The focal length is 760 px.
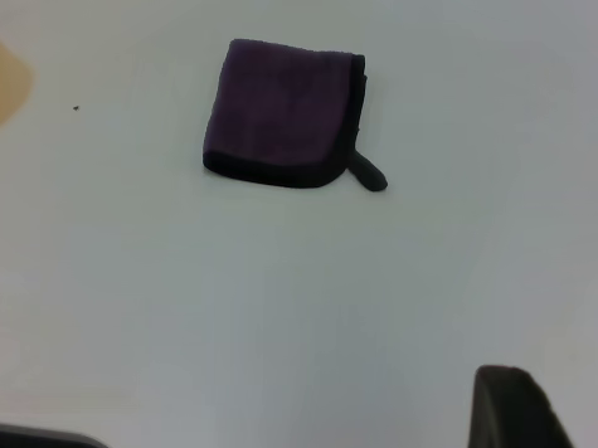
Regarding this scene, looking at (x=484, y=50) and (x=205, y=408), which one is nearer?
(x=205, y=408)

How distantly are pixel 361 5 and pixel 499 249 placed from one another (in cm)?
25.5

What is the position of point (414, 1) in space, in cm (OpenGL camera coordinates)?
(10.2, 19.6, -67.9)

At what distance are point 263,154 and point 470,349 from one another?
0.198m

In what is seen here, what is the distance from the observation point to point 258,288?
0.517 meters

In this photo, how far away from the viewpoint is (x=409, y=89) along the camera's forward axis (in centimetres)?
62.5

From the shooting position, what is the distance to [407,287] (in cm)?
53.0

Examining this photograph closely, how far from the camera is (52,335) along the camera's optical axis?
19.06 inches

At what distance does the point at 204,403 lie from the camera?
1.551ft

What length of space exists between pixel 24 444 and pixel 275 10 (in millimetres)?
400

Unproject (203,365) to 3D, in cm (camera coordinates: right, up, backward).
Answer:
(-6.1, -9.0, -48.5)

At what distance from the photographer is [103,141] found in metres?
0.565

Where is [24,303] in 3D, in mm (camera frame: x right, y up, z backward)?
(-177, -52, -493)

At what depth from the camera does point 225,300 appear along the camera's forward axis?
0.510 metres

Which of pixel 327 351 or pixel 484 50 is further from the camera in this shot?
pixel 484 50

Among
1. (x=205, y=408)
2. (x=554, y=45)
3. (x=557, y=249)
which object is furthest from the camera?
(x=554, y=45)

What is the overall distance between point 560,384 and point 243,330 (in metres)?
0.208

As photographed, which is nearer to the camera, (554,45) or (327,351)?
(327,351)

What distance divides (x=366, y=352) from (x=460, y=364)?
6.1cm

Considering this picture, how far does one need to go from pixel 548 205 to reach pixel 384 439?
22.4 cm

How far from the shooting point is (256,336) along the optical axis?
1.637 feet

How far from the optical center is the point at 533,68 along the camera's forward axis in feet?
2.137

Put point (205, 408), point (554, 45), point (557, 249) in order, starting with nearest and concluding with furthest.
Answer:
1. point (205, 408)
2. point (557, 249)
3. point (554, 45)
